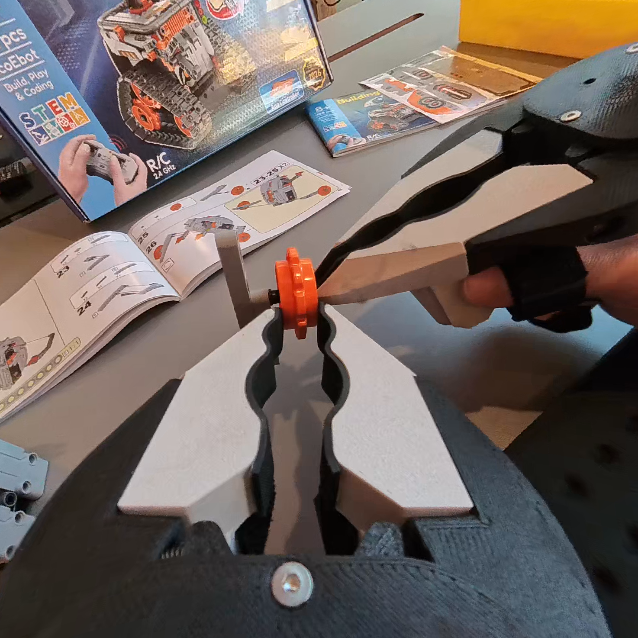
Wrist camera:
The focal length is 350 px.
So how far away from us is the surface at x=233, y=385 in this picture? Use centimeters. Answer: 9.1 centimeters
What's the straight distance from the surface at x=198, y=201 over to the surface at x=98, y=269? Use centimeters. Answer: 12.0 centimeters
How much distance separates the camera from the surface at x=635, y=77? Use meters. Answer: 0.133 meters
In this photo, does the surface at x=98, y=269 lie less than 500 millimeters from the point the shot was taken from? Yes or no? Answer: Yes
